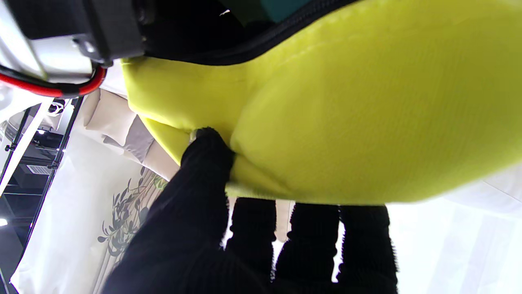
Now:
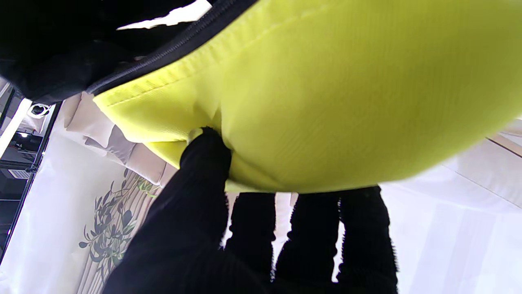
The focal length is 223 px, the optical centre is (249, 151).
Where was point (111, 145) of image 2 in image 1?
[128, 144]
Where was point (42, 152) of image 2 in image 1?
[63, 150]
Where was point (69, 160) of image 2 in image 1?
[88, 157]
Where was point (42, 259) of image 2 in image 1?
[62, 252]
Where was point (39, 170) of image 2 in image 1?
[59, 167]
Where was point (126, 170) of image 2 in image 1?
[143, 168]
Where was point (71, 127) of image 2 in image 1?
[90, 126]
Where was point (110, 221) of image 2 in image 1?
[128, 217]
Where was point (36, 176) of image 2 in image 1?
[57, 172]
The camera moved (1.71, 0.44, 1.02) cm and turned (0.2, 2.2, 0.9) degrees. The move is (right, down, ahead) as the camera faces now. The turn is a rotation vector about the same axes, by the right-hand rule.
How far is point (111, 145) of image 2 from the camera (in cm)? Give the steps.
Same point in image 1: (128, 144)
Lens distortion: small
With the camera's turn undone = (128, 144) rotated by (-0.2, -2.2, -0.9) degrees = (117, 147)
Shift in x = 117 - 111 = 6 px, too small to triangulate
Depth by eye ≈ 84.0 cm
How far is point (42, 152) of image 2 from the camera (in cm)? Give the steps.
Same point in image 1: (63, 150)
Lens distortion: small
With the camera's turn undone = (63, 150) rotated by (-0.2, -2.2, -0.9) degrees = (48, 154)
Shift in x = 48 - 42 = 6 px, too small to triangulate
Depth by eye ≈ 90.2 cm
